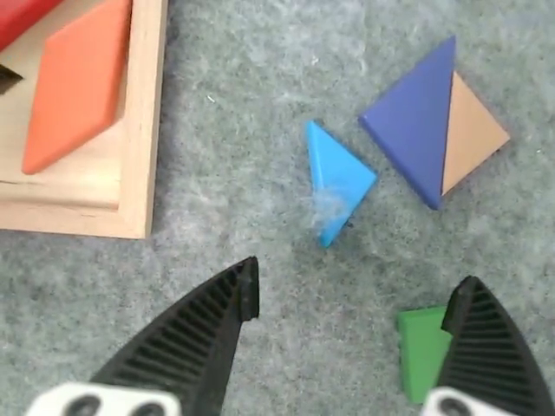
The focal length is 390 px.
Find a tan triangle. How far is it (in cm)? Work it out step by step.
Pixel: (468, 133)
Edge pixels: (448, 132), (509, 138)
Apparent span = sqrt((509 - 448)^2 + (138 - 132)^2) = 61 px
Real span: about 2.4 cm
Distance from the camera = focal length * real span / apparent span = 390 * 2.4 / 61 = 15.3 cm
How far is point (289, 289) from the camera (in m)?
0.16
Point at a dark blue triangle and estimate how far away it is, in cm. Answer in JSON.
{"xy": [416, 130], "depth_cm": 14.9}
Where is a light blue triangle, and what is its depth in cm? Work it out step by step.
Pixel: (337, 181)
Edge pixels: (312, 184), (376, 178)
Apparent span = sqrt((376 - 312)^2 + (184 - 178)^2) = 64 px
Real span: about 2.4 cm
Distance from the camera = focal length * real span / apparent span = 390 * 2.4 / 64 = 14.6 cm
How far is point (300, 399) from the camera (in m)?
0.16
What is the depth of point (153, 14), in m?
0.14
